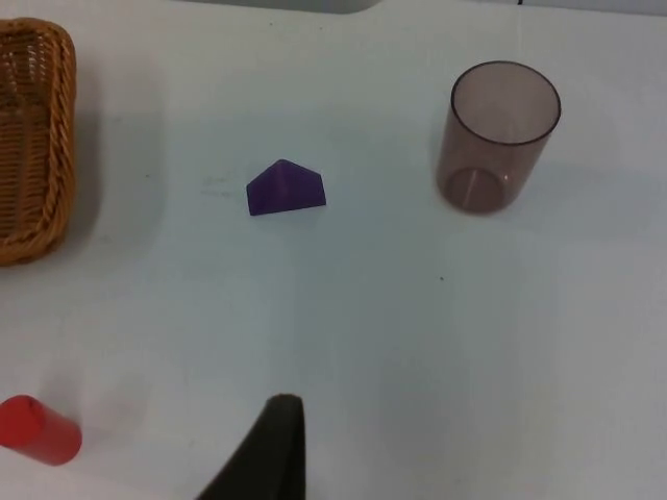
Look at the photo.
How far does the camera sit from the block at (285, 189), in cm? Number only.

46.0

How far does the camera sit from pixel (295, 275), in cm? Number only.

46.0

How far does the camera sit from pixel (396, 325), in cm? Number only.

44.1

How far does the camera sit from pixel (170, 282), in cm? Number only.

45.8

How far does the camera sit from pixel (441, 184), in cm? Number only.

48.0

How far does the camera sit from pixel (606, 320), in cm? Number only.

44.2

